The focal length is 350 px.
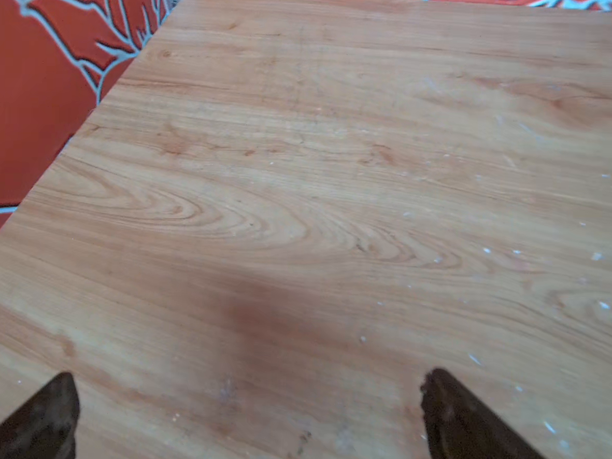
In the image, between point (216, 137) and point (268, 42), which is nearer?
point (216, 137)

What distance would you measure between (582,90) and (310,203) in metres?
0.267

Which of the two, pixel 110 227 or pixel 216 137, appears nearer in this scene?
pixel 110 227

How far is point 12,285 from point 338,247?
0.241 m

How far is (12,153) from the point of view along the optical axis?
0.943 ft

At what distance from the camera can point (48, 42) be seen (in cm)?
29.7

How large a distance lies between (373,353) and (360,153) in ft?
0.496

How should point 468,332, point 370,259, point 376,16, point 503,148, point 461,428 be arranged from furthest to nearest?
point 376,16, point 503,148, point 370,259, point 468,332, point 461,428

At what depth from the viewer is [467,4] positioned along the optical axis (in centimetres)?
42.1

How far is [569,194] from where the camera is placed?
289 millimetres

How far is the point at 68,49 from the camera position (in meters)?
0.323

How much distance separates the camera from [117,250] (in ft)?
0.819

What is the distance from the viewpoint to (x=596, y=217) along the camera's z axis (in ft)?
0.916

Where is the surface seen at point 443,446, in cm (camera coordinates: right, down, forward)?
(2.8, 4.3, 8.6)

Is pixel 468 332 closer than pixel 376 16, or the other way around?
pixel 468 332

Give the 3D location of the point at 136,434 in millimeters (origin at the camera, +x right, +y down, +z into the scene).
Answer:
(-97, 108, 196)

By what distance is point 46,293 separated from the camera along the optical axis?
230 millimetres

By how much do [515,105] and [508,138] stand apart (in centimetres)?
4.2

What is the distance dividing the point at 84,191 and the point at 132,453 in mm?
193

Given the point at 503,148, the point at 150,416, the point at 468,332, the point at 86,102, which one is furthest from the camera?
the point at 86,102

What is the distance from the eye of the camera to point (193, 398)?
0.207 m

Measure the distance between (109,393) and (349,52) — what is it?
0.363 metres

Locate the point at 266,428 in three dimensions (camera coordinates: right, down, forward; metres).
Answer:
(-0.024, 0.101, 0.203)
